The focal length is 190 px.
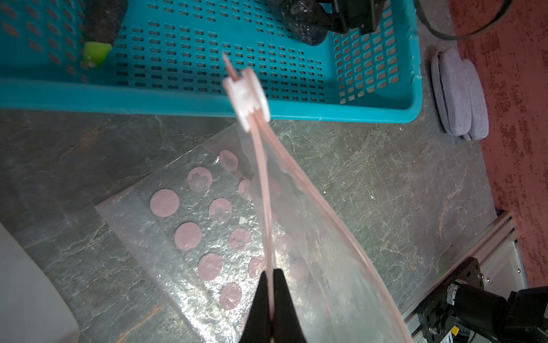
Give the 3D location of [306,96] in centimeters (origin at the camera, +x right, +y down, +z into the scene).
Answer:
(5.0, -9.9, 27.5)

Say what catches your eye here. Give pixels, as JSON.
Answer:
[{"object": "white slider", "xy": [247, 95]}]

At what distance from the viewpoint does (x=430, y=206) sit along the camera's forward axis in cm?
37.3

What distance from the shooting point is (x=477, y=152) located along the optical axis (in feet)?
1.49

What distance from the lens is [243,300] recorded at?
8.85 inches

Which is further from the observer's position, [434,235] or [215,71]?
[434,235]

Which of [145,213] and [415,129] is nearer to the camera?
[145,213]

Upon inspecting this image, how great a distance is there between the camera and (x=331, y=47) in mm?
289

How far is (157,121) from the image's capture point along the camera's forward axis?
204 mm

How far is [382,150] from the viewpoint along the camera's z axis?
33.2cm

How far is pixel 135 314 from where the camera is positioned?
185mm

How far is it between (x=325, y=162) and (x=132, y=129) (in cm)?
23.9

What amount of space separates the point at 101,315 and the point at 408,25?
0.41m

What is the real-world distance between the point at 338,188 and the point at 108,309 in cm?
29.1

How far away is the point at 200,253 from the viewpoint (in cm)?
21.0

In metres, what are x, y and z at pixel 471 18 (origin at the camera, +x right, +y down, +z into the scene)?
(0.489, -0.348, 0.469)

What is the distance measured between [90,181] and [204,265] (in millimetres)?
133

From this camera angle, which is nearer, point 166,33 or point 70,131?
point 70,131
